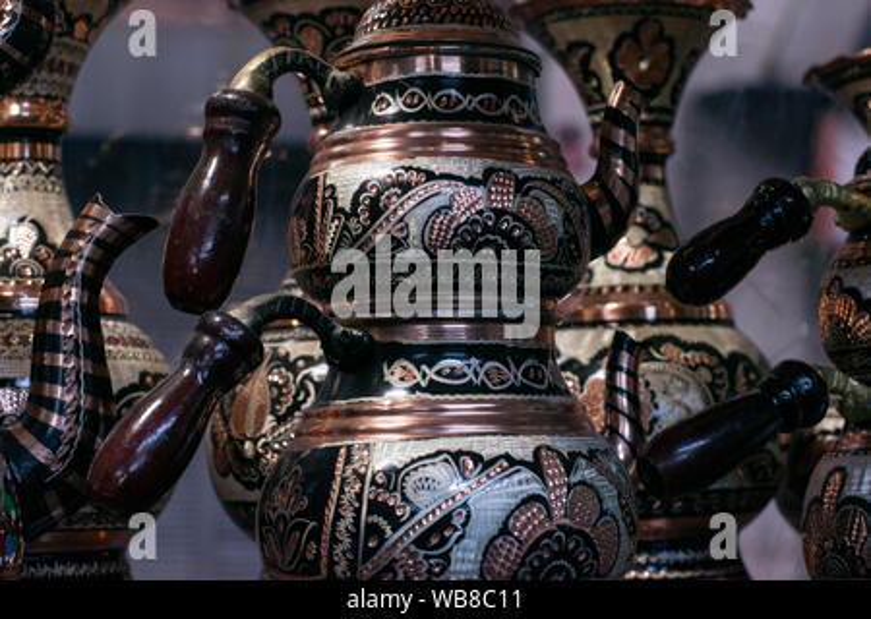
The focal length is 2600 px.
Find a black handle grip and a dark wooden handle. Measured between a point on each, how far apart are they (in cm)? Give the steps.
Black handle grip: at (732, 430), depth ≈ 122.4 cm
Dark wooden handle: at (217, 202), depth ≈ 112.2 cm
Difference in the image plane ≈ 25.6 cm
Depth difference = 122.4 - 112.2 = 10.2 cm
Distance = √(difference in the image plane² + depth difference²) = √(25.6² + 10.2²) = 27.6 cm
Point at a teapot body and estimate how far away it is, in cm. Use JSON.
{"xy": [451, 509], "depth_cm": 111.2}
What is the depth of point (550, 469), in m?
1.133
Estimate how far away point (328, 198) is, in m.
1.170
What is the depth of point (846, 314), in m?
1.308
